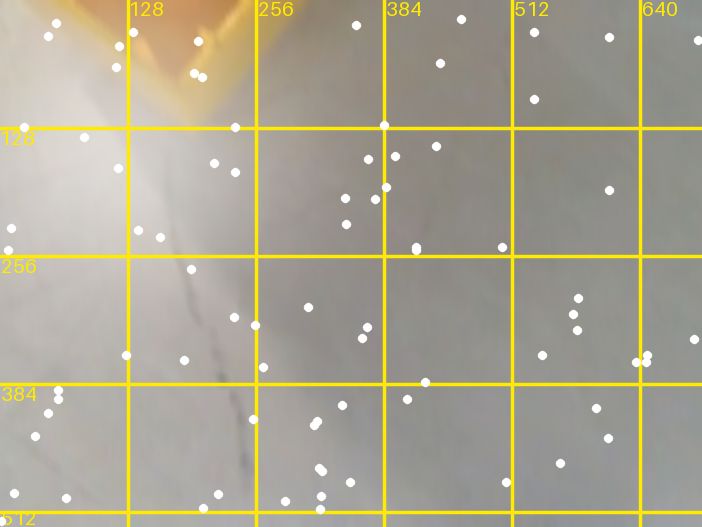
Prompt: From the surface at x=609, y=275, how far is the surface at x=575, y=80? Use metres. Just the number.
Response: 0.028

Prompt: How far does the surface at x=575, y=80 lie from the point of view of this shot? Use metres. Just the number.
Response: 0.126

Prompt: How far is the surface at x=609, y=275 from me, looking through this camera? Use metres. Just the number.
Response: 0.124

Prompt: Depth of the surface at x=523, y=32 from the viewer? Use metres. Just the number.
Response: 0.126

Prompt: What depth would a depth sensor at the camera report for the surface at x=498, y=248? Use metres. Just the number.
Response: 0.123

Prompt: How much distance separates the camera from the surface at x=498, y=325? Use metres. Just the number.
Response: 0.122

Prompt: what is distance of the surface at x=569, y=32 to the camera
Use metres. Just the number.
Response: 0.126

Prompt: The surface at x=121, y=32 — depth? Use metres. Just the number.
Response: 0.111

